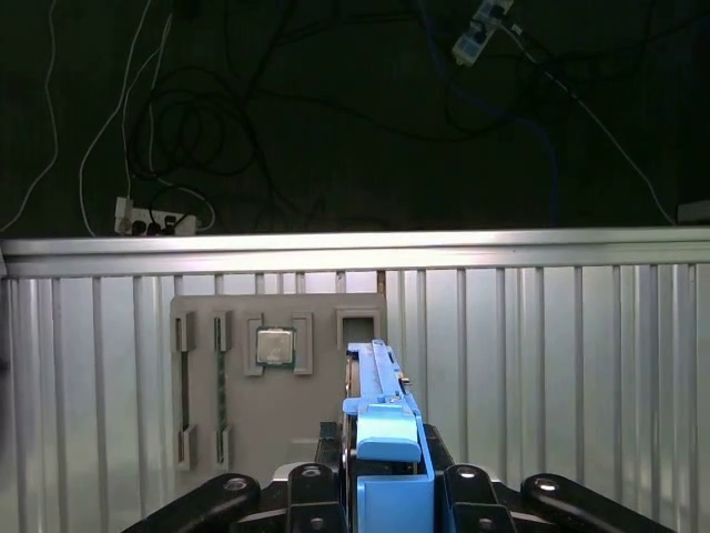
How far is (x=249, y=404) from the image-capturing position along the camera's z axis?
42.1 cm

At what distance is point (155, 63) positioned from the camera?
4.068ft

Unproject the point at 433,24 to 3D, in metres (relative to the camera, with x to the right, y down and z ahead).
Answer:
(0.225, -0.713, 1.255)

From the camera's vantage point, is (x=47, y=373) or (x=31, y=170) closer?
(x=47, y=373)

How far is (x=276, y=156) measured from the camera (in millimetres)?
1254

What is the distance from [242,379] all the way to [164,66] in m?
1.157

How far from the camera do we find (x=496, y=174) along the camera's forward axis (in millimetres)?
1284

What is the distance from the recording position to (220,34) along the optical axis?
124.0 cm

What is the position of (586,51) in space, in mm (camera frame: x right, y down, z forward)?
(681, -650, 1277)

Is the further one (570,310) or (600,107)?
(600,107)

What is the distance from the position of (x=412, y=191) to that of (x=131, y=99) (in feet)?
2.774

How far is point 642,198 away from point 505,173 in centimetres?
42.9

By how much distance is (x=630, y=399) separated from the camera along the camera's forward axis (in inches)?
17.42

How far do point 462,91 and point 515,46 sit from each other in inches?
8.07

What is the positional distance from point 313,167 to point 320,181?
4.5 cm

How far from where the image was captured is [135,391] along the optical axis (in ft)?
1.400

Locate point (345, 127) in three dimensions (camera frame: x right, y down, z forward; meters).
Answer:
(-0.027, -0.417, 1.259)

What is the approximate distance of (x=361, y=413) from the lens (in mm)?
136

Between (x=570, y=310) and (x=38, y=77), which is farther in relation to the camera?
(x=38, y=77)

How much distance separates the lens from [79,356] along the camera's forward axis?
42.4 cm

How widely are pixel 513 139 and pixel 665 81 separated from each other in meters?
0.492
